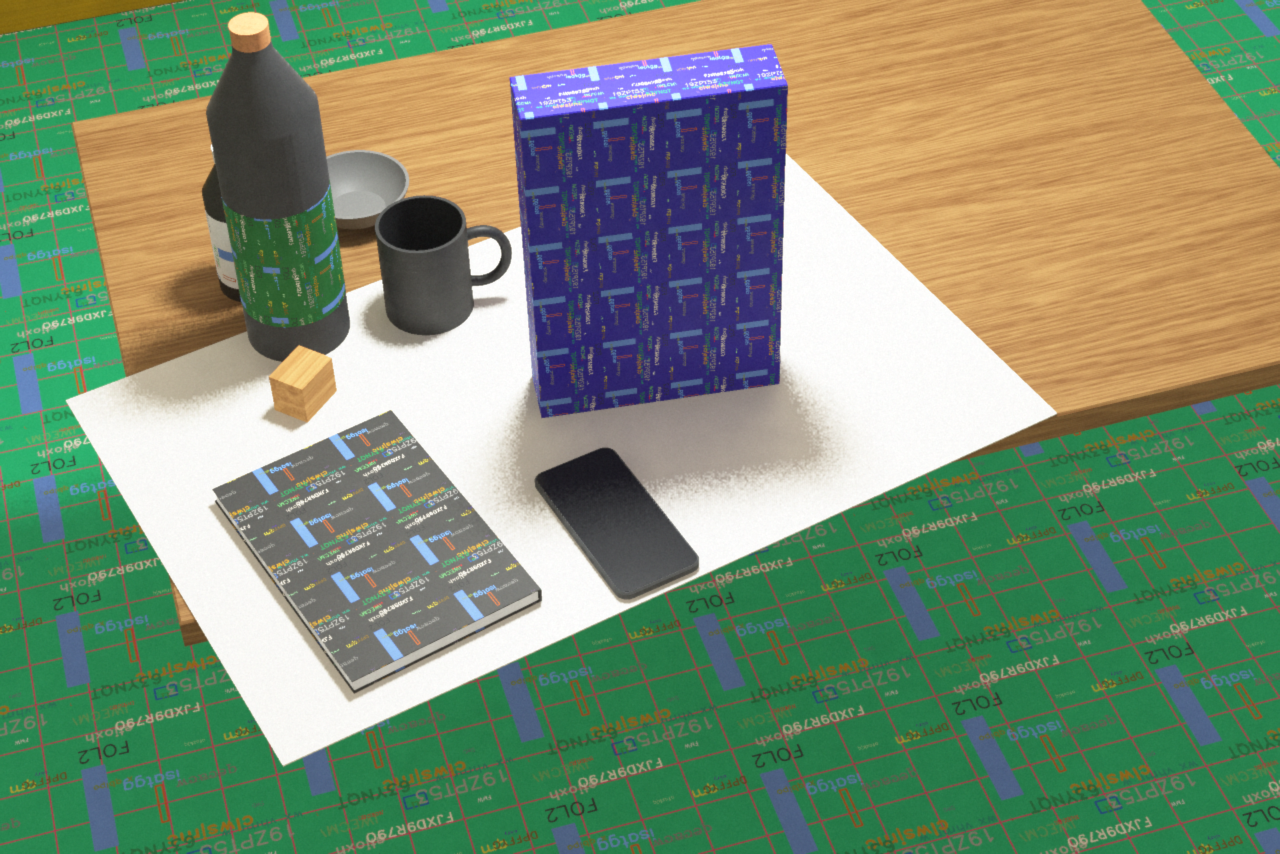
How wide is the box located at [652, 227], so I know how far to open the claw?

Around 0.7 ft across.

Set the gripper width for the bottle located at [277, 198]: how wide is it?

Approximately 0.3 ft.

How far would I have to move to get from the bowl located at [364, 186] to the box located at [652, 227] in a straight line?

About 1.4 ft.

